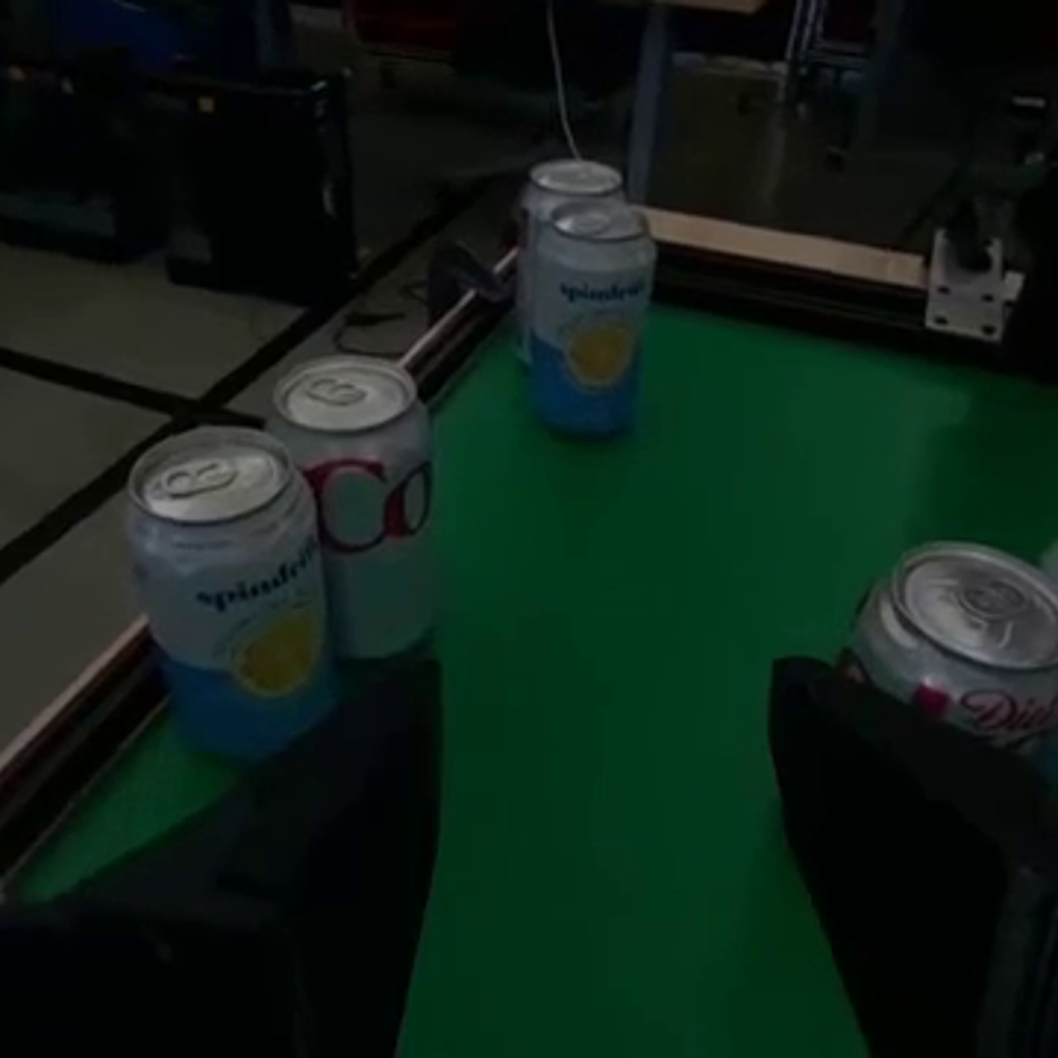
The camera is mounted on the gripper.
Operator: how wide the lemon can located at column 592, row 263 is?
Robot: Roughly 6 cm
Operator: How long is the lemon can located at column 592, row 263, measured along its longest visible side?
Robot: Roughly 13 cm
